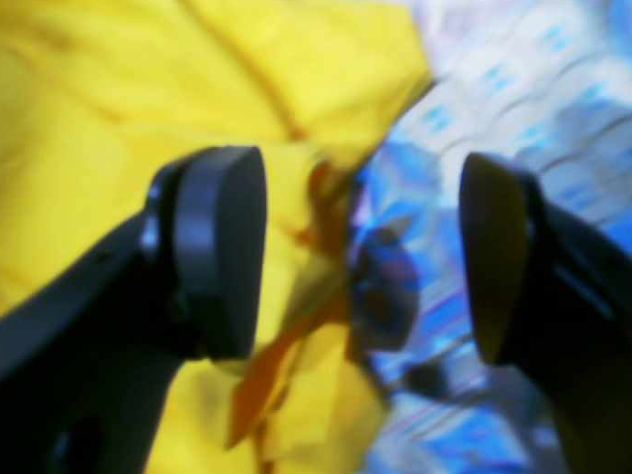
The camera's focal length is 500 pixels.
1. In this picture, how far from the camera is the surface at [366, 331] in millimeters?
197 mm
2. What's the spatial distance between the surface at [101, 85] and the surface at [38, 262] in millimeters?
72 mm
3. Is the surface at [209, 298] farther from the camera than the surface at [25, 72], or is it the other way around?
the surface at [25, 72]
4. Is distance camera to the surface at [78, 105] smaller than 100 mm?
no
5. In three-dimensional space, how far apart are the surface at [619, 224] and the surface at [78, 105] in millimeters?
207 mm
